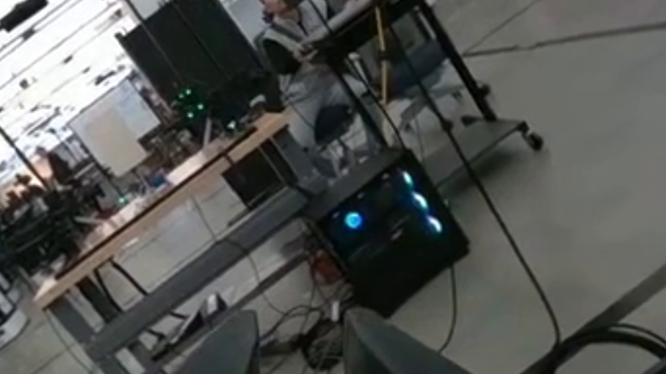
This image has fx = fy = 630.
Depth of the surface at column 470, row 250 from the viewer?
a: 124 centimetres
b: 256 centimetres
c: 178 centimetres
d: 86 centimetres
b
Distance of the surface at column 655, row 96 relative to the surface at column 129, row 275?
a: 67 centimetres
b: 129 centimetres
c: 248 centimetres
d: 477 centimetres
c
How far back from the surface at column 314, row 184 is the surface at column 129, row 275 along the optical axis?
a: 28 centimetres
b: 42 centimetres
b
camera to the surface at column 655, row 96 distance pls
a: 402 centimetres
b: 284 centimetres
b
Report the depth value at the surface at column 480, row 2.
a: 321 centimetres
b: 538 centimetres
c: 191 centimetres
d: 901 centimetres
b
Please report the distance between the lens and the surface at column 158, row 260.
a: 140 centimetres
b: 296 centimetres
b
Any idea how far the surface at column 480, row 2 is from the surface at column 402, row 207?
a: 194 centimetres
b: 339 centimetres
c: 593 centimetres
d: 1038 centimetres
b
